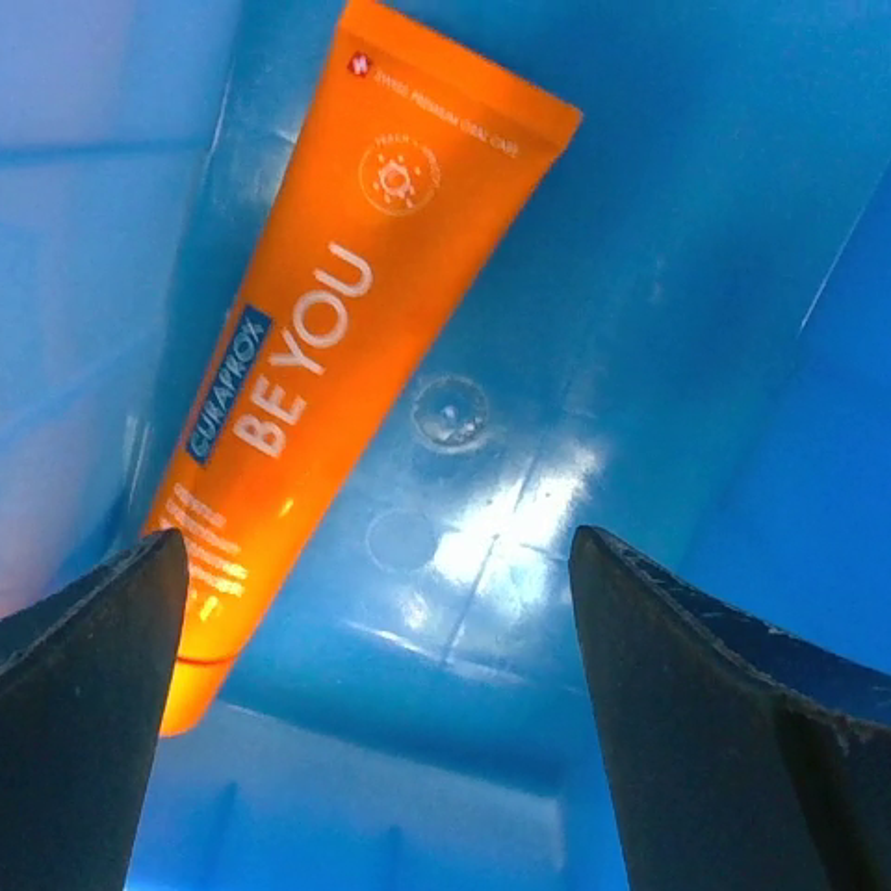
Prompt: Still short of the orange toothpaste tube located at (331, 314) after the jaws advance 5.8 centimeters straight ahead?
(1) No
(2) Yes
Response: 1

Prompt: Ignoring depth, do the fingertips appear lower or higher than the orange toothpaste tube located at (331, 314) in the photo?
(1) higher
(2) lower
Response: 2

